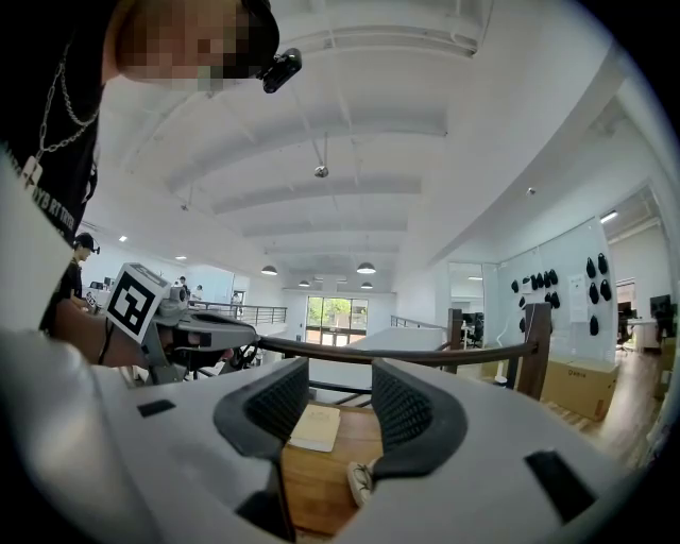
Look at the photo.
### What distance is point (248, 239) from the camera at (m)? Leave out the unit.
5.12

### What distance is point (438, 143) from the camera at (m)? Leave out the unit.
1.79

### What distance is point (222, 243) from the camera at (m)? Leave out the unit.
4.59

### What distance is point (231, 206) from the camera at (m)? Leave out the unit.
3.64

